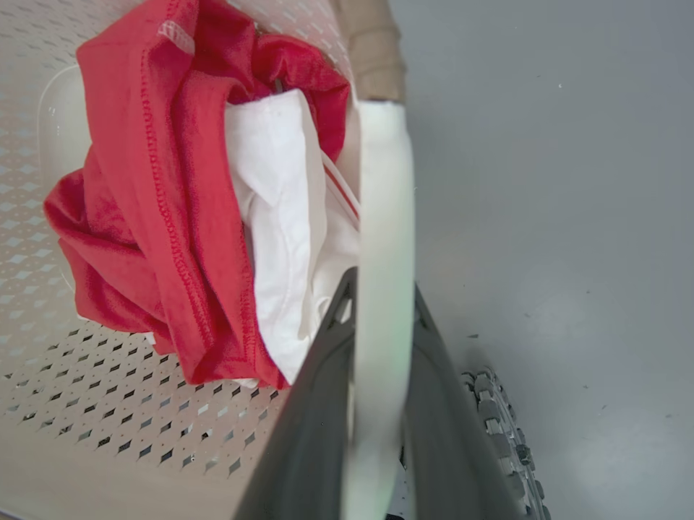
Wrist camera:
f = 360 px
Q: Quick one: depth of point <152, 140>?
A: 144 millimeters
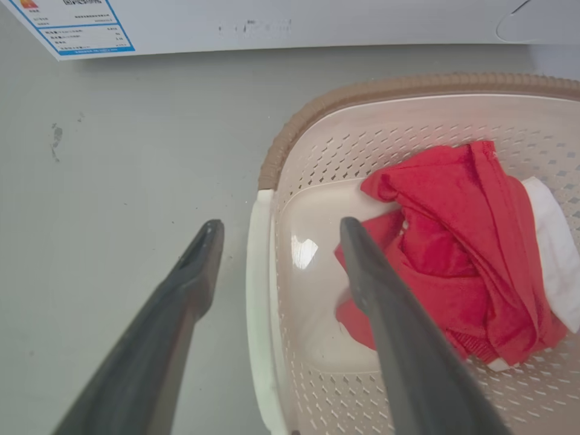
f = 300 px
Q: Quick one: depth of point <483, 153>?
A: 241 millimeters
